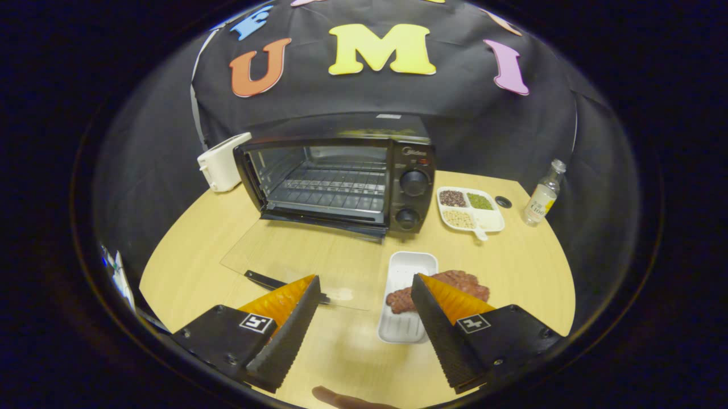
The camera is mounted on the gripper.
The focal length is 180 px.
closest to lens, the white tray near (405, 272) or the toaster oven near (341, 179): white tray
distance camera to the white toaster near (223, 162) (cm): 42.2
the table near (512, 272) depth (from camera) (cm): 24.0
